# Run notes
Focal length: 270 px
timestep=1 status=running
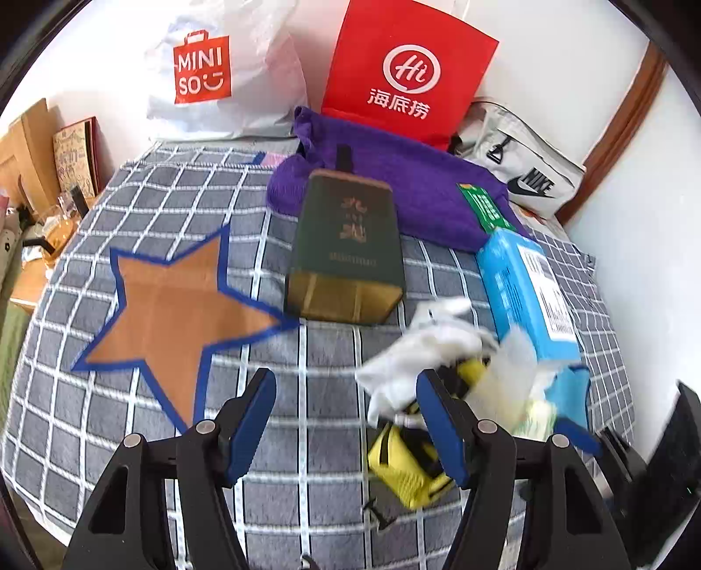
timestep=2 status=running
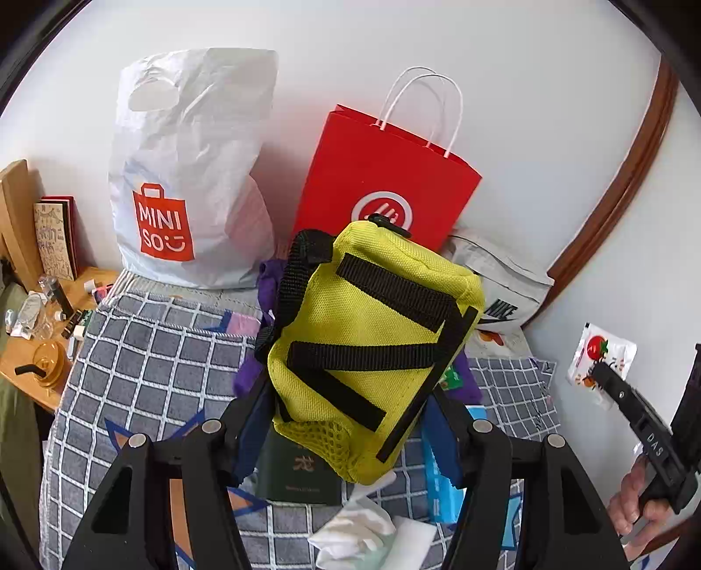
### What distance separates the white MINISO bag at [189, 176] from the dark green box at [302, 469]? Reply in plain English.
About 29.5 cm.

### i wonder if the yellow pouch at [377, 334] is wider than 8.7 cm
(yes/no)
no

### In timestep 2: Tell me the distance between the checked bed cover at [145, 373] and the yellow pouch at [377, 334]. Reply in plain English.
Roughly 30.7 cm in a straight line.

